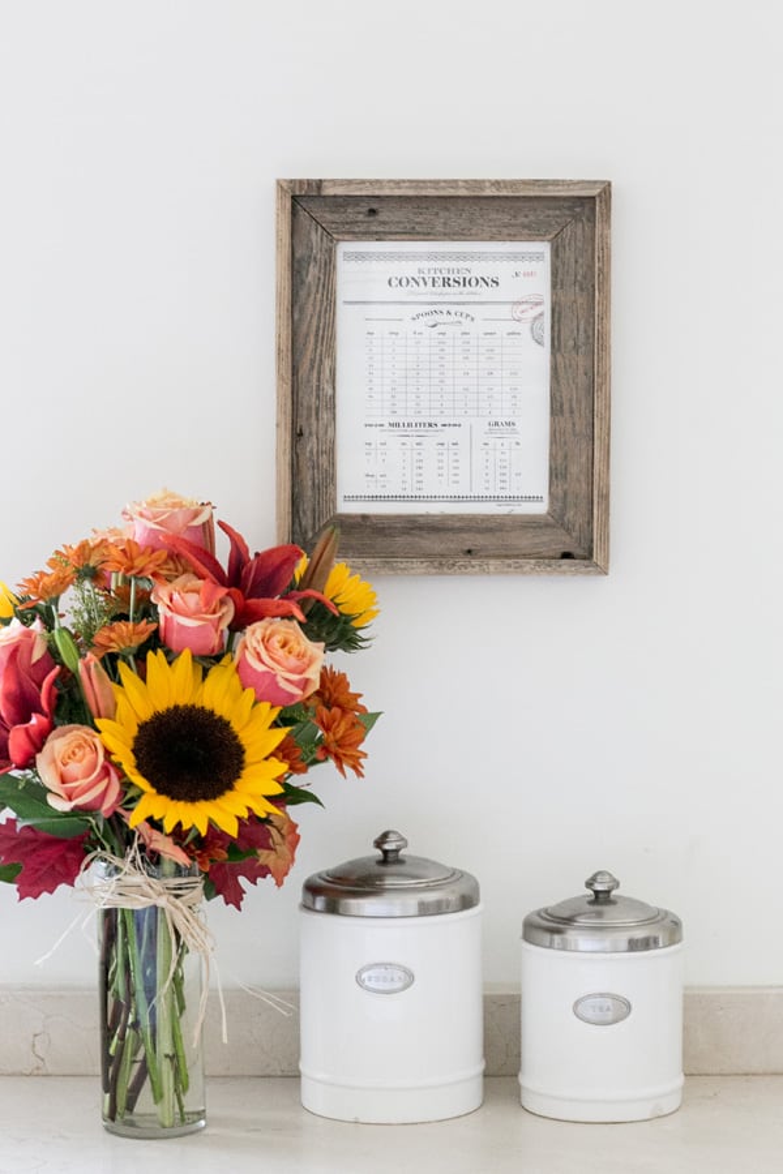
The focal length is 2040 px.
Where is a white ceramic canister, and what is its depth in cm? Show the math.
Position in the image: (390, 990)
Edges: (390, 831), (393, 1121)
Span in pixels = sqrt((393 - 390)**2 + (1121 - 831)**2) = 290 px
Physical span ~ 24.1 cm
Distance = focal length * physical span / span in pixels = 2040 * 24.1 / 290 = 169.5 cm
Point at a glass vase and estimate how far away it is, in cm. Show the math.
Position in the image: (150, 1020)
Edges: (150, 869), (155, 1135)
Span in pixels = sqrt((155 - 150)**2 + (1135 - 869)**2) = 266 px
Physical span ~ 21.6 cm
Distance = focal length * physical span / span in pixels = 2040 * 21.6 / 266 = 165.7 cm
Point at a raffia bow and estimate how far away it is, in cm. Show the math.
Position in the image: (162, 896)
Edges: (107, 852), (227, 1040)
Span in pixels = sqrt((227 - 107)**2 + (1040 - 852)**2) = 223 px
Physical span ~ 17.8 cm
Distance = focal length * physical span / span in pixels = 2040 * 17.8 / 223 = 162.8 cm
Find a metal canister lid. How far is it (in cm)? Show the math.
Position in the image: (390, 885)
Edges: (303, 886), (478, 885)
Span in pixels = sqrt((478 - 303)**2 + (886 - 885)**2) = 175 px
Physical span ~ 14.6 cm
Distance = focal length * physical span / span in pixels = 2040 * 14.6 / 175 = 170.2 cm
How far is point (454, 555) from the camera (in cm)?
184.0
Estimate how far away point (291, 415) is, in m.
1.828
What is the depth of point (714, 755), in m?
1.855
